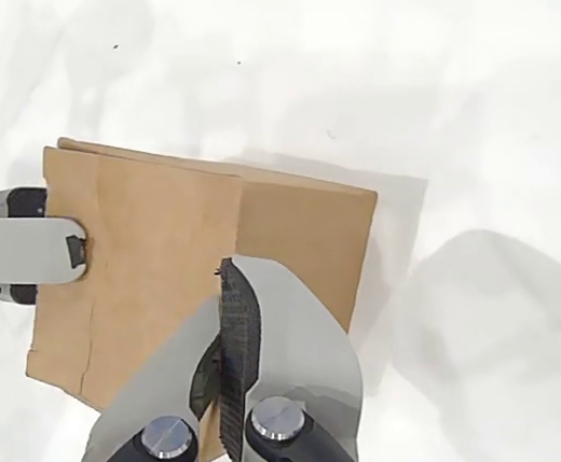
Find which of the point at (97, 93) and the point at (536, 457) lies farther from the camera. Answer: the point at (97, 93)
How far from the camera would you say the point at (211, 35) is? In m, please. Round it. Answer: 0.23 metres
How far into the scene is the point at (83, 25), counting from the camera? In m, please. Round it. Answer: 0.29 metres
